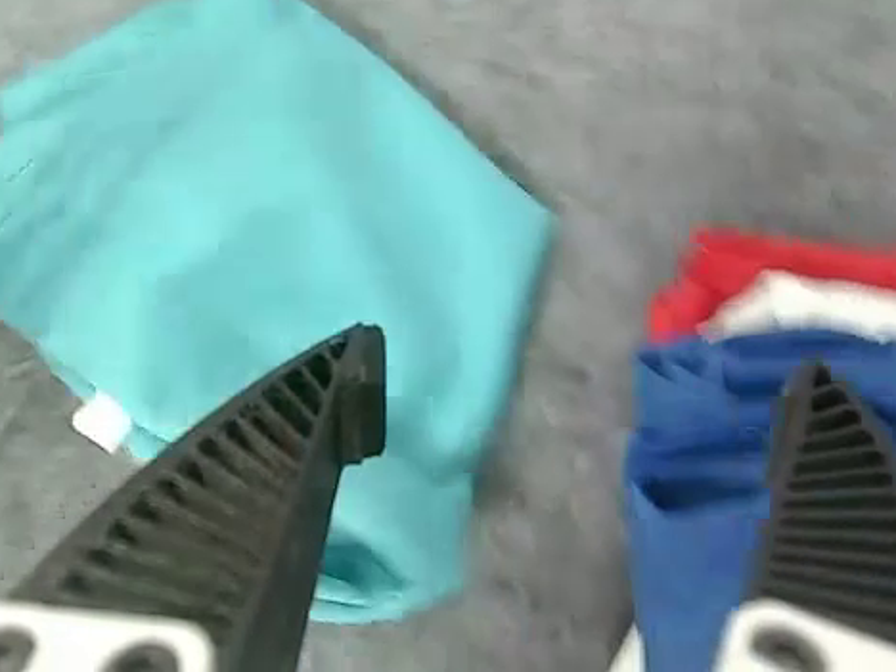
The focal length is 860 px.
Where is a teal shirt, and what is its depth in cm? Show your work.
Location: (261, 249)
Edges: (135, 456), (424, 96)
Apparent size = √((424 - 135)² + (456 - 96)²) = 462 px
Real size ≈ 15.1 cm
Depth = focal length × real size / apparent size = 860 × 15.1 / 462 = 28.1 cm
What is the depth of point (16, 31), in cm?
29.4
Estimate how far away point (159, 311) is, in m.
0.281
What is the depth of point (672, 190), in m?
0.307
